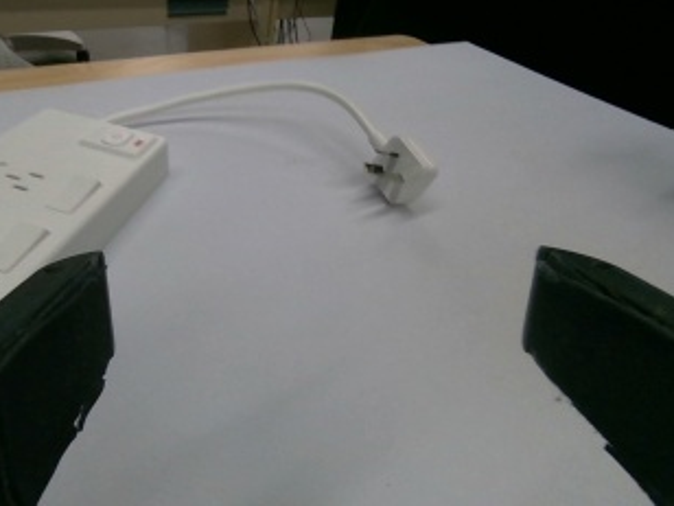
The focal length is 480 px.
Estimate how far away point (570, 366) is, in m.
0.081
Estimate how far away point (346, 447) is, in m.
0.180
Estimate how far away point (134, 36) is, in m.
1.948
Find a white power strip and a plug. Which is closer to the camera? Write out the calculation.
White power strip: pixel (29, 204), depth ≈ 22.7 cm
Plug: pixel (403, 171), depth ≈ 29.7 cm
Depths: 22.7 < 29.7
Closer: white power strip
